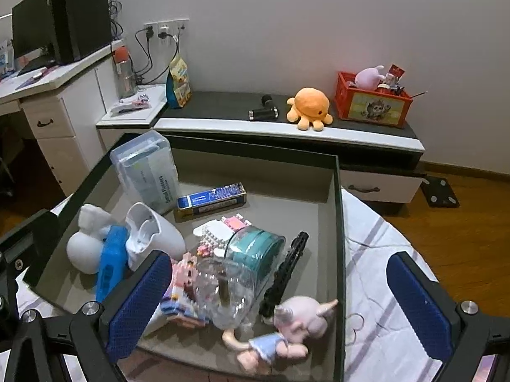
Q1. the orange plush toy, width
A. 30.6 cm
B. 15.5 cm
C. 7.8 cm
A1. B

Q2. What's the length of the vector from the orange plush toy at 311,103 to the red crate at 380,107?
A. 8.3 cm
B. 4.1 cm
C. 16.7 cm
D. 33.8 cm
A2. D

Q3. What's the camera depth reading for the red crate?
A. 105.3 cm
B. 50.9 cm
C. 73.2 cm
D. 151.4 cm
A3. A

